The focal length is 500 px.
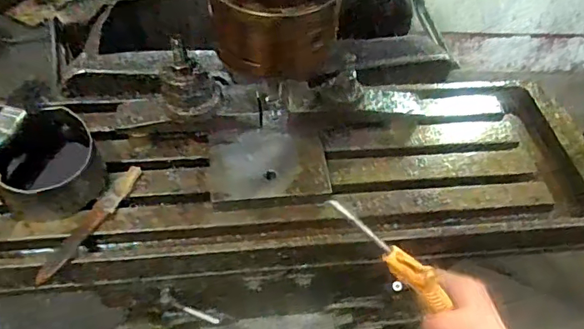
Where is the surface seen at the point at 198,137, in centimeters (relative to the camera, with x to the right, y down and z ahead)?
(-11.0, -3.2, 58.5)

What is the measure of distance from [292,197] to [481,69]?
1.710m

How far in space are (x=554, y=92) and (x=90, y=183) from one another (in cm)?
221.5

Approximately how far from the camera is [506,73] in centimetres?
202.3

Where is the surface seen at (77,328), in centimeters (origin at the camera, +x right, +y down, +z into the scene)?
(-55.5, 42.4, 128.9)

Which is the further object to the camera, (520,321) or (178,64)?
(520,321)

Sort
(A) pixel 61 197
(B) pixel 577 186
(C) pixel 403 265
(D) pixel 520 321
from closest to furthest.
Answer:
(C) pixel 403 265 < (A) pixel 61 197 < (B) pixel 577 186 < (D) pixel 520 321

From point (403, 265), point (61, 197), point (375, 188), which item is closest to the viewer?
point (403, 265)

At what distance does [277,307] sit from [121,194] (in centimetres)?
25.4

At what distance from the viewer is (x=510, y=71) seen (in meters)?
2.026

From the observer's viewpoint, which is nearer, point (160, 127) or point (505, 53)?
point (160, 127)

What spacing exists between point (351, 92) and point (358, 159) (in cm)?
7.9

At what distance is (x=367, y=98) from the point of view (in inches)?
23.07

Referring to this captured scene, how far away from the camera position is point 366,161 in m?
0.583

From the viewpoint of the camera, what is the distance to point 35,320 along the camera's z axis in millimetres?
1214

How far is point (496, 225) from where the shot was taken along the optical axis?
1.784 ft

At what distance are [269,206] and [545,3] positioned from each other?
1.708 metres

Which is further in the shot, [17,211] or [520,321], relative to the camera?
[520,321]

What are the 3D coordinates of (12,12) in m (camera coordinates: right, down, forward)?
(-0.792, -0.433, 1.415)

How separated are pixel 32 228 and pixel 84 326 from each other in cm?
90.4

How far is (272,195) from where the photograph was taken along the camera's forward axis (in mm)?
525

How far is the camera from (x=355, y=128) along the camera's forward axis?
0.630 metres

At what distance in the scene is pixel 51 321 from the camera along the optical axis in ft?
4.070
